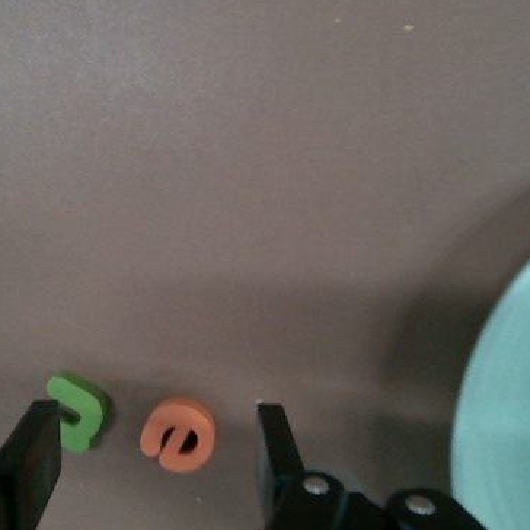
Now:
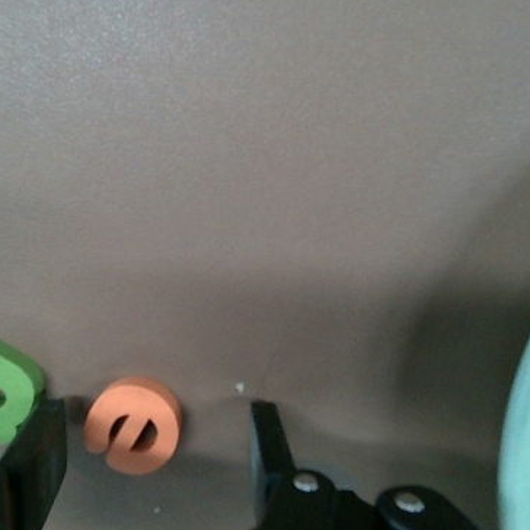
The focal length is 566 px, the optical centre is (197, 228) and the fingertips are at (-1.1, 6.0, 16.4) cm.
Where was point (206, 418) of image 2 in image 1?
[234, 425]
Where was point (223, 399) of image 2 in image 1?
[247, 408]
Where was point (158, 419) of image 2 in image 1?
[197, 428]
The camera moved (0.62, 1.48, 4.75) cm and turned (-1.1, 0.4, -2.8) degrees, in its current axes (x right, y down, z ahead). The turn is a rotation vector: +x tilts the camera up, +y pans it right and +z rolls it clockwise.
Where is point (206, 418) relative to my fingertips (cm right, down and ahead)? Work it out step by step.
Same point in image 1: (234, 425)
Lens distortion: small, but the parallax is too slight for a reliable depth
Depth ≈ 15.8 cm
Right of the camera = (x - centre x) · depth / focal length = (206 - 197) · 15.8 / 566 = 0.3 cm
Down from the camera = (y - centre y) · depth / focal length = (418 - 228) · 15.8 / 566 = 5.3 cm
From the fingertips = (right, down, depth) - fingertips = (0.3, 5.3, 15.8) - (-1.1, 6.0, 16.4) = (1.4, -0.7, -0.6) cm
Would the fingertips close on that exact spot? yes
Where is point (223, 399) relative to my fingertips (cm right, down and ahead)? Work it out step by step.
Same point in image 1: (247, 408)
Lens distortion: small
With the camera's turn undone = (247, 408) rotated by (1.1, -0.4, 2.8) degrees = (234, 398)
Shift in x = 234 - 223 = 11 px
Pixels from centre = 234 - 197 = 37 px
Depth = (focal length · move right - pixels from centre · move ahead) / shift = (566 · 0.62 - 37 · 4.75) / 11 = (350.92 - 175.75) / 11 = 175.17 / 11 = 15.9 cm
Right of the camera = (x - centre x) · depth / focal length = (223 - 197) · 15.9 / 566 = 0.7 cm
Down from the camera = (y - centre y) · depth / focal length = (399 - 228) · 15.9 / 566 = 4.8 cm
From the fingertips = (right, down, depth) - fingertips = (0.7, 4.8, 15.9) - (-1.1, 6.0, 16.4) = (1.8, -1.2, -0.5) cm
Would the fingertips close on that exact spot? maybe
